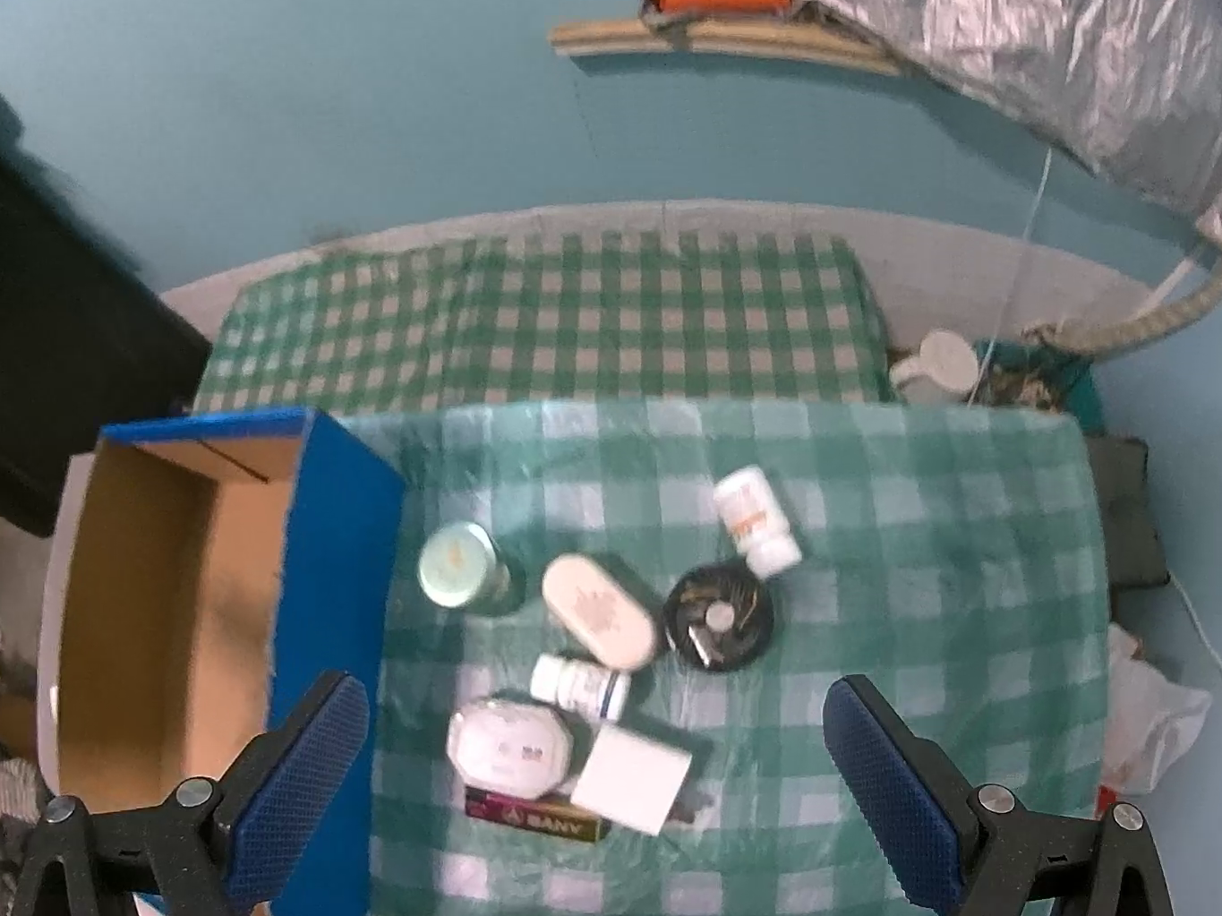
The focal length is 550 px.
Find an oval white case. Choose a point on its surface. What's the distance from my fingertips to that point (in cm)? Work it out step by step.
Where the fingertips would meet: at (597, 675), depth: about 12.9 cm
Oval white case: at (597, 610), depth: about 28.8 cm
Ahead = object depth - fingertip depth = 28.8 - 12.9 = 15.9 cm
Right of the fingertips: about 0.1 cm
Down from the fingertips: about 0.9 cm
Straight-line distance = sqrt(ahead^2 + right^2 + down^2) = sqrt(15.9^2 + 0.1^2 + 0.9^2) = 15.9 cm
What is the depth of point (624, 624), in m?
0.284
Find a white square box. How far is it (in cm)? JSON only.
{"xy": [634, 775], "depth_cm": 26.1}
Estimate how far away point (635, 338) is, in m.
0.743
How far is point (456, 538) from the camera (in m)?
0.270
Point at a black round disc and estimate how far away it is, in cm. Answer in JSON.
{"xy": [718, 615], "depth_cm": 27.6}
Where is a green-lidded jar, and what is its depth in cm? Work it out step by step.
Pixel: (460, 565)
Edges: (420, 585), (495, 548)
Span in the image = sqrt((495 - 420)^2 + (585 - 548)^2) = 84 px
True span: about 4.3 cm
Distance = focal length * true span / span in the image = 550 * 4.3 / 84 = 28.2 cm
